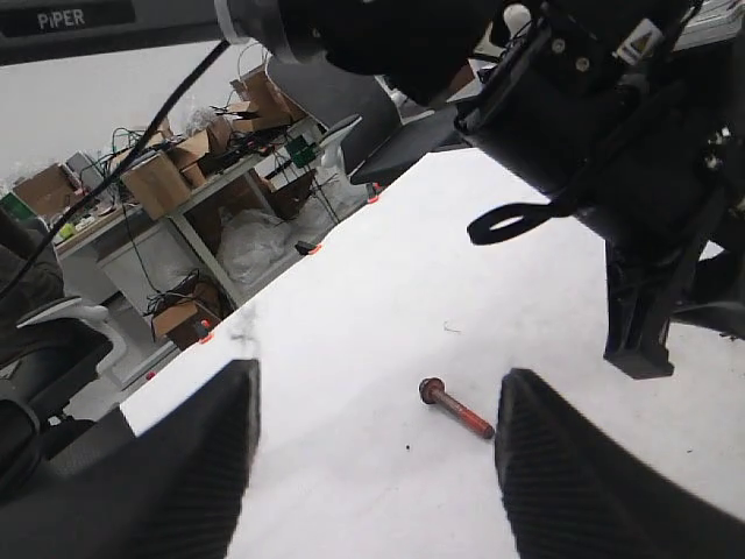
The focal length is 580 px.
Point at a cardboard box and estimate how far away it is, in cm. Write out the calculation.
Position in the image: (156, 183)
Edges: (141, 163), (173, 209)
Size in the image = sqrt((173 - 141)^2 + (209 - 163)^2) = 56 px
Real size ≈ 22.6 cm
Depth = focal length * real size / size in the image = 580 * 22.6 / 56 = 234.1 cm
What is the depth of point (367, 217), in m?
0.883
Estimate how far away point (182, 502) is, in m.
0.078
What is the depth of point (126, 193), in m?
2.973
